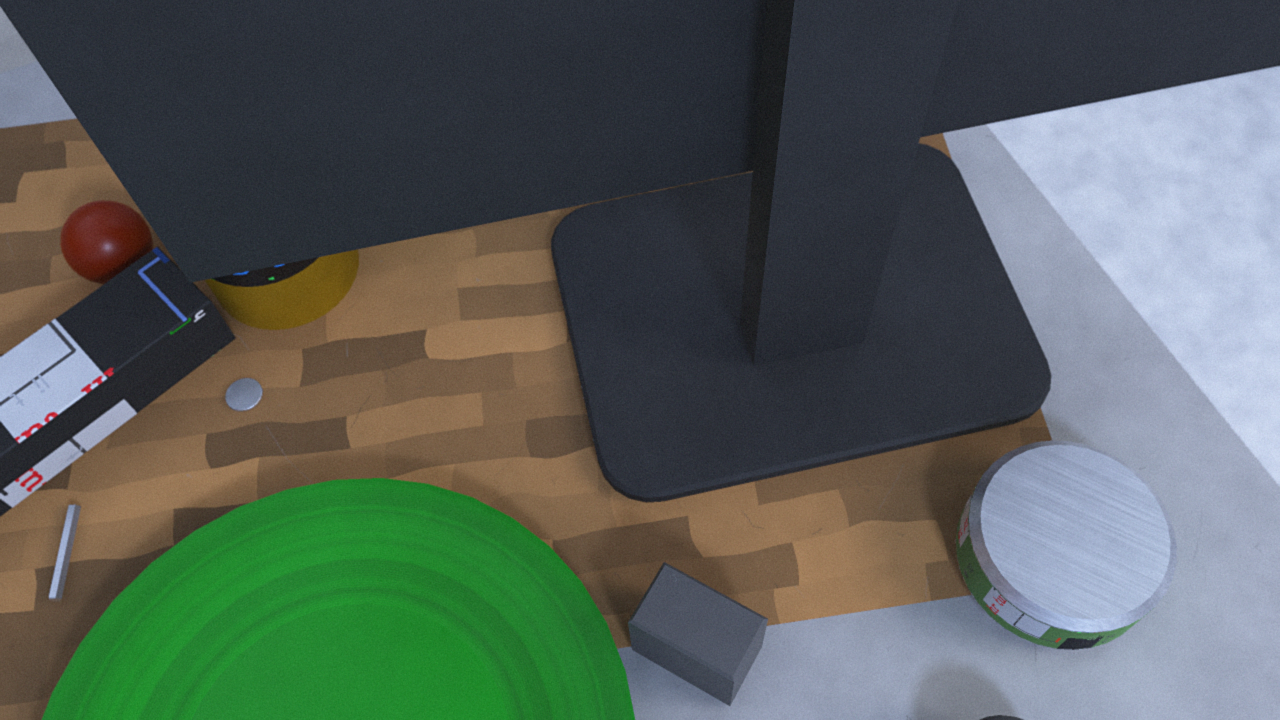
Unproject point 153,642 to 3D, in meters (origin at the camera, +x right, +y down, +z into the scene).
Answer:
(-0.207, 0.120, 0.484)

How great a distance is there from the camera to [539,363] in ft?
1.842

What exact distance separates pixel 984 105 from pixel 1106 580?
199mm

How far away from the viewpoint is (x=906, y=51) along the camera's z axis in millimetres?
377

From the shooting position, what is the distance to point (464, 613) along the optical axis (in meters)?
0.493

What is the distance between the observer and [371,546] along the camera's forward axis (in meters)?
0.504

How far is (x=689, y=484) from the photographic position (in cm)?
51.6

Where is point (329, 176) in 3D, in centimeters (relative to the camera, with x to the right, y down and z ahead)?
(-11.1, -6.6, 40.6)

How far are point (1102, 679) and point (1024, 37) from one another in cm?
26.5

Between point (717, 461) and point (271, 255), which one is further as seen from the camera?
point (717, 461)

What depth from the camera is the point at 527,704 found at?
473 mm

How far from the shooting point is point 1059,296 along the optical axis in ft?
1.874

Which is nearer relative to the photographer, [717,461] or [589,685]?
[589,685]

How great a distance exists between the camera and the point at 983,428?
53.1 cm

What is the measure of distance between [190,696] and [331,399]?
0.149 metres

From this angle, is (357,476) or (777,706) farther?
(357,476)

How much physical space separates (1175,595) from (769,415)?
192 millimetres
